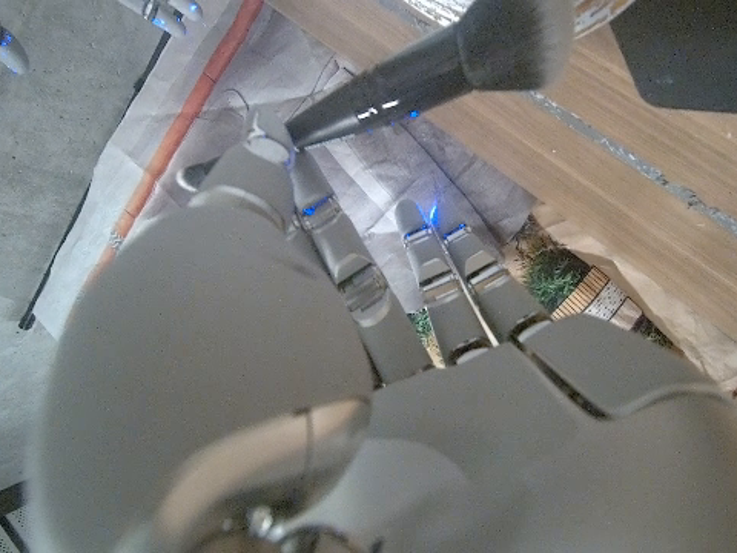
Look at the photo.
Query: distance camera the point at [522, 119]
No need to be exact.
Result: 30 cm
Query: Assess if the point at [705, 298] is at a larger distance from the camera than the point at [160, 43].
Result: No
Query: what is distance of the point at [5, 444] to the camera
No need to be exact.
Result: 114 cm
